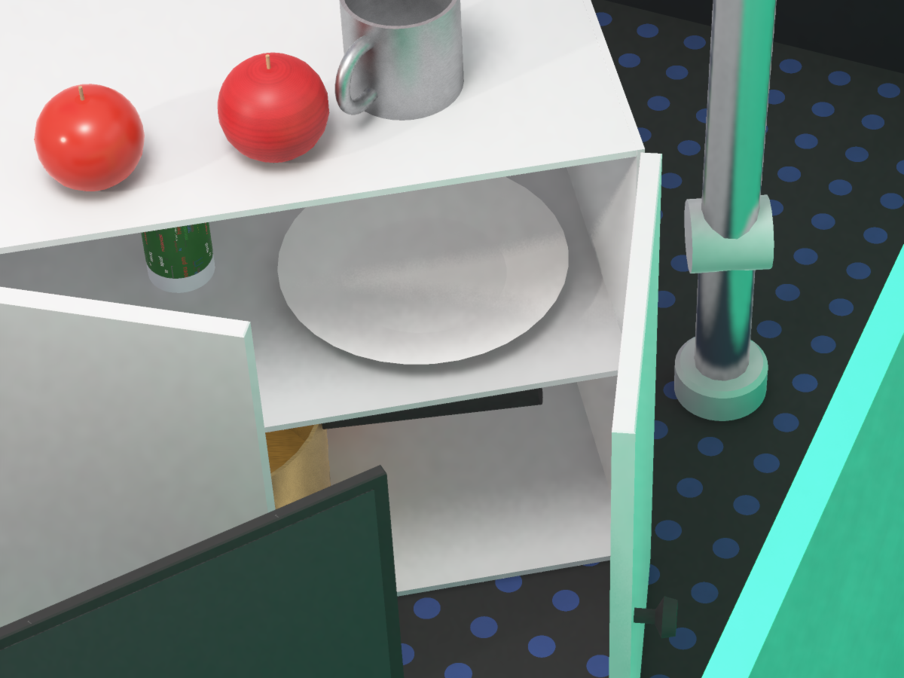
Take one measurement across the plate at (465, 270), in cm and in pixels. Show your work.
True size ~ 21.2 cm
Edges: (284, 298), (567, 255)
Size in pixels = sqrt((567 - 284)**2 + (298 - 255)**2) = 286 px
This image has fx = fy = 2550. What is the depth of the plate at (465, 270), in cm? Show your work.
Distance = focal length * true size / size in pixels = 2550 * 21.2 / 286 = 189.0 cm
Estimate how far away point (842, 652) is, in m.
1.467
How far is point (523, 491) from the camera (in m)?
2.029
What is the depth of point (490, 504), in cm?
202.1
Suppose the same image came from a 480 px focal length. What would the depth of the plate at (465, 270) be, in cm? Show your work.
Distance = focal length * true size / size in pixels = 480 * 21.2 / 286 = 35.6 cm
